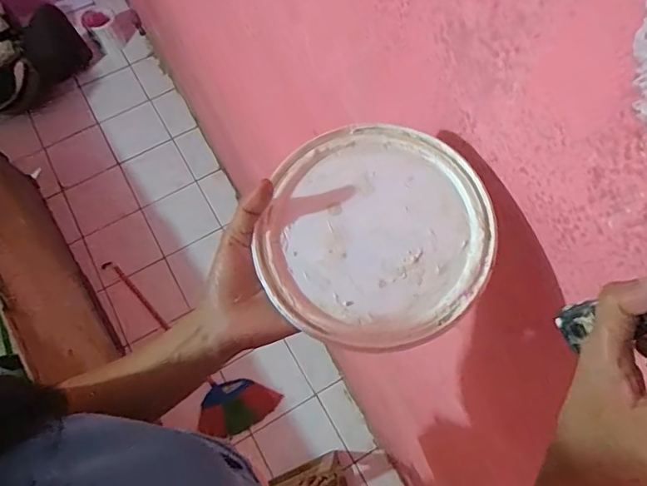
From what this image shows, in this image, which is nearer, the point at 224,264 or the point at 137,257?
the point at 224,264

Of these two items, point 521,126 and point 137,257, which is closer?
point 521,126

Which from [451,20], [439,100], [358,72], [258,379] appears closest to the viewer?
[451,20]

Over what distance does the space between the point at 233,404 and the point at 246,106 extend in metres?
1.206

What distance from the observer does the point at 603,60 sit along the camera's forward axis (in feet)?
0.837

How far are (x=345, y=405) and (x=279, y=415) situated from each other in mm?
280

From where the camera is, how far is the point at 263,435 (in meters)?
2.041

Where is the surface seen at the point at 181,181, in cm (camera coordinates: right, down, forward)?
(-74.0, -31.9, 260.9)

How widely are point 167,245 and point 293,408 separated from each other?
1.113 meters

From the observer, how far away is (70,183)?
2.551 meters

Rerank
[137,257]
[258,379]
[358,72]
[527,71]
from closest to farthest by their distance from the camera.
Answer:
[527,71] → [358,72] → [258,379] → [137,257]

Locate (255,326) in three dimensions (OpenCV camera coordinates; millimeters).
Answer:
(-51, 63, 376)

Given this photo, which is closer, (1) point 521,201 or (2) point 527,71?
(2) point 527,71

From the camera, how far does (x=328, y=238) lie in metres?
0.383

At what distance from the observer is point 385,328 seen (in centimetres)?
35.5

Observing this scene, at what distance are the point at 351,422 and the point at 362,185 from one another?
184.8 centimetres

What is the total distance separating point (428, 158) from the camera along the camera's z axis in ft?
1.309

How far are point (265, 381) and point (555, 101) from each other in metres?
1.962

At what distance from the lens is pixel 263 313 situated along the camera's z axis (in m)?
0.373

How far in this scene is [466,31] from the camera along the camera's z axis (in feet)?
1.109

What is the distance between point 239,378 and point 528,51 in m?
1.989

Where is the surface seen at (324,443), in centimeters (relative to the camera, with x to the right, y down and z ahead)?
(0.5, 81.8, 203.8)

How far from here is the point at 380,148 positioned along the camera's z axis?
0.405 metres
